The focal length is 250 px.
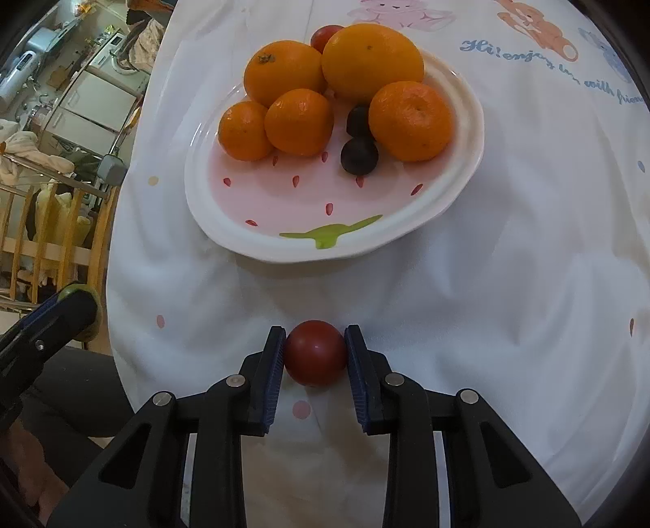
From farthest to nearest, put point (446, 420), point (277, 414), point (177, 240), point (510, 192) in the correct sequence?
1. point (177, 240)
2. point (277, 414)
3. point (510, 192)
4. point (446, 420)

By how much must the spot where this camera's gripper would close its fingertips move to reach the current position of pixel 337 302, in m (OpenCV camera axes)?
(0.010, -0.020, -0.003)

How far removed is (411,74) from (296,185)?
0.102 metres

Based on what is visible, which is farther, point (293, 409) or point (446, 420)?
point (293, 409)

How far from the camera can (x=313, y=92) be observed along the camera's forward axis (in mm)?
118

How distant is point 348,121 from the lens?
13.0 cm

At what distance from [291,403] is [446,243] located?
0.374ft

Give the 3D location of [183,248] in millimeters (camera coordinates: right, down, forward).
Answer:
(-98, -16, 168)

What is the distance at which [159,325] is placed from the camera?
164 mm

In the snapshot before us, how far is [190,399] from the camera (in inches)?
2.86

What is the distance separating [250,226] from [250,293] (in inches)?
1.55

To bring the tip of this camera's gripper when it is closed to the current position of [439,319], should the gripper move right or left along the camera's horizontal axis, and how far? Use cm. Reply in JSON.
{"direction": "right", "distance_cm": 5.7}

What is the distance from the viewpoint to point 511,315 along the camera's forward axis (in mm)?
90

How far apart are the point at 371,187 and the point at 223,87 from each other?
193 millimetres

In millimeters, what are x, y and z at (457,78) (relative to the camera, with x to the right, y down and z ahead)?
(88, -118, 102)

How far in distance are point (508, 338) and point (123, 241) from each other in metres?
0.297

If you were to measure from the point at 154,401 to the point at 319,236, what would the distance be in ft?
0.325

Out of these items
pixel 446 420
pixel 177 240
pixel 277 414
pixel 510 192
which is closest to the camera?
pixel 446 420

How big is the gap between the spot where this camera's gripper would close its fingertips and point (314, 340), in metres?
0.022

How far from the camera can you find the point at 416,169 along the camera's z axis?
0.392 feet

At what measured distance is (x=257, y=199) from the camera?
15.4 centimetres

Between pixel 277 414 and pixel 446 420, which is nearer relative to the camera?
pixel 446 420

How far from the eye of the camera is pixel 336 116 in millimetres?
146

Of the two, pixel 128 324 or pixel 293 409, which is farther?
pixel 128 324

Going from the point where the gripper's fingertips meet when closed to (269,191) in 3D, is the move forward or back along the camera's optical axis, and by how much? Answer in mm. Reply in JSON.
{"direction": "forward", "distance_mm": 26}

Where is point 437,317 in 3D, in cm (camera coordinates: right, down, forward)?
(5.7, 2.2, 10.6)

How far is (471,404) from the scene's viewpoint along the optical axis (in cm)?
6.0
